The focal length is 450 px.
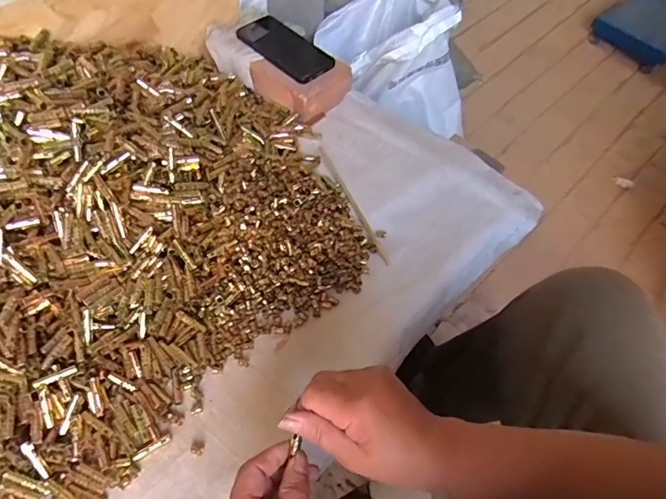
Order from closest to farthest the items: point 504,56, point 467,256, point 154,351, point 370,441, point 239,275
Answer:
1. point 370,441
2. point 154,351
3. point 239,275
4. point 467,256
5. point 504,56

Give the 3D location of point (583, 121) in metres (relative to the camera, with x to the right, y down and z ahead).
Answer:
(0.809, -0.411, 1.531)

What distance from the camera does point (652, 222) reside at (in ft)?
4.384

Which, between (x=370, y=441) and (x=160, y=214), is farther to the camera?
(x=160, y=214)

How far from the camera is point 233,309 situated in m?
0.522

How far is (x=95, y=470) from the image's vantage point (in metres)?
0.412

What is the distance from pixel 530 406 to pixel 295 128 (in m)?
0.487

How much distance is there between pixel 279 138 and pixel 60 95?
0.276 m

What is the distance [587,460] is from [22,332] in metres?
0.518

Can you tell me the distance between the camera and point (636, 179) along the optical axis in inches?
54.58

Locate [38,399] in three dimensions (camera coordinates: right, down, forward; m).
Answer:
(-0.286, 0.145, 0.419)

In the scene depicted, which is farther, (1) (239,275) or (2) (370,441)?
(1) (239,275)

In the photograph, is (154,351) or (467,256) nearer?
(154,351)

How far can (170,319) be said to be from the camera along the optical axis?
50.1 centimetres

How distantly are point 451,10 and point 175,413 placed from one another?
753mm

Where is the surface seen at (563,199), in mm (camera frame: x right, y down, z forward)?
(663, -140, 1348)

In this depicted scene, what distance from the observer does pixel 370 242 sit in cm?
58.6

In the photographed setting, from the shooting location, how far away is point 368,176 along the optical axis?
64.5cm

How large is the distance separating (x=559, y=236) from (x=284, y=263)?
1.063 meters

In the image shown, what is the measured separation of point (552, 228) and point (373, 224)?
0.925 metres

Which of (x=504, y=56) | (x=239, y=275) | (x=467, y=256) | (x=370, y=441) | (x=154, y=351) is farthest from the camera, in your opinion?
(x=504, y=56)

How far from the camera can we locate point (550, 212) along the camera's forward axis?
1.332 metres

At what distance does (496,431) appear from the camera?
1.201 ft
